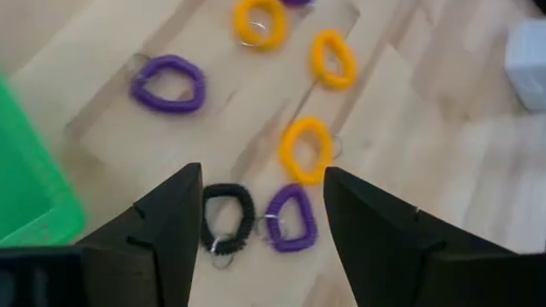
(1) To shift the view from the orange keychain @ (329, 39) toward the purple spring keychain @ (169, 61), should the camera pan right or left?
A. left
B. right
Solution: A
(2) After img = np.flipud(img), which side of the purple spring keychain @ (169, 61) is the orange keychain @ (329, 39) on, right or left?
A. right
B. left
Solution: A
